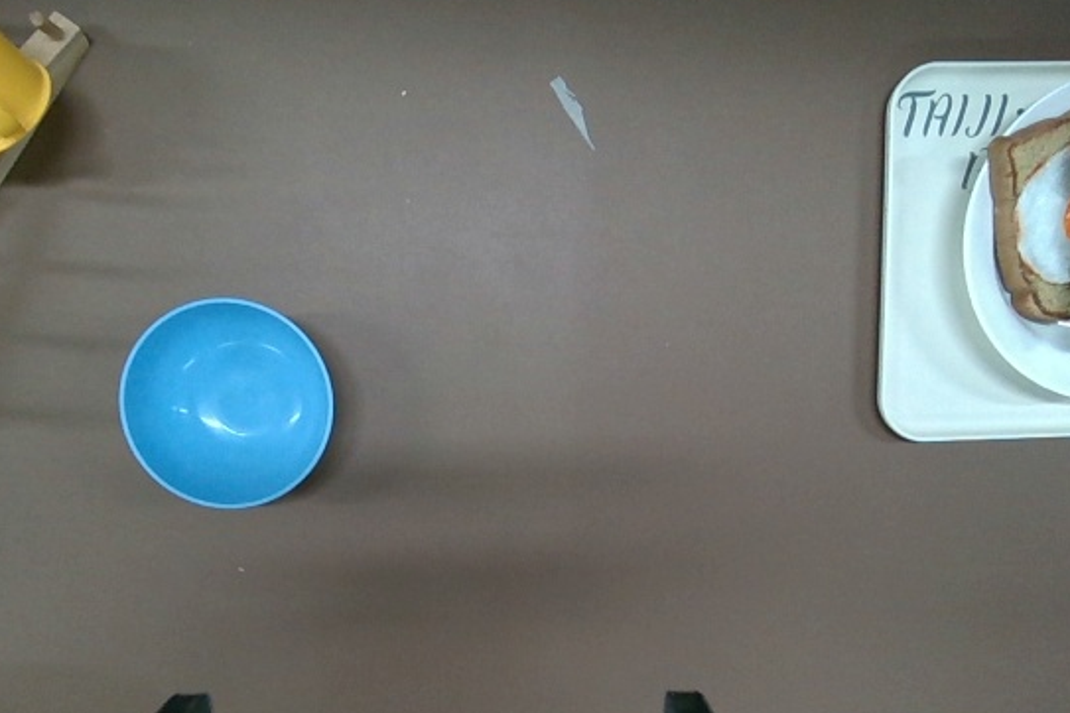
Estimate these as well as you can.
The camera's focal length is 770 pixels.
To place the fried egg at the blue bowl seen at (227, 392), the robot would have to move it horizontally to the left in the image.
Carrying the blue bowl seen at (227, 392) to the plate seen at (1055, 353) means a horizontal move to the right in the frame.
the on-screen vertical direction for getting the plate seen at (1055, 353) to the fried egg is up
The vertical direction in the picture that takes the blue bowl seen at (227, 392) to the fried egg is up.
